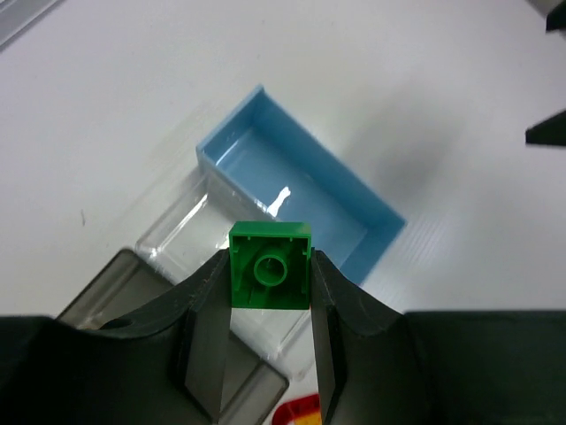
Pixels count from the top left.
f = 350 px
Give me the range from the camera to point (391, 107). In millimeters, please. Reply in plain English.
=> It's roughly 383 millimeters from the lens.
Give me the range from the camera to point (268, 167). In millimeters, please. Reply in plain English.
=> It's roughly 340 millimeters from the lens.
Give me the range from the camera to point (239, 169). In millimeters, please. Reply in plain English.
=> It's roughly 334 millimeters from the lens.
Give me the range from the camera to point (13, 51). In millimeters, please. Reply in plain English.
=> It's roughly 306 millimeters from the lens.
Give me the range from the camera to point (250, 260). In millimeters, please. Reply in plain English.
=> It's roughly 139 millimeters from the lens.
Give me the range from the camera to point (231, 404). In millimeters, please. Reply in plain English.
=> It's roughly 308 millimeters from the lens.
If I'm looking through this camera, how far away is point (337, 325) (millimeters)? Reply in plain English.
=> Roughly 71 millimeters.
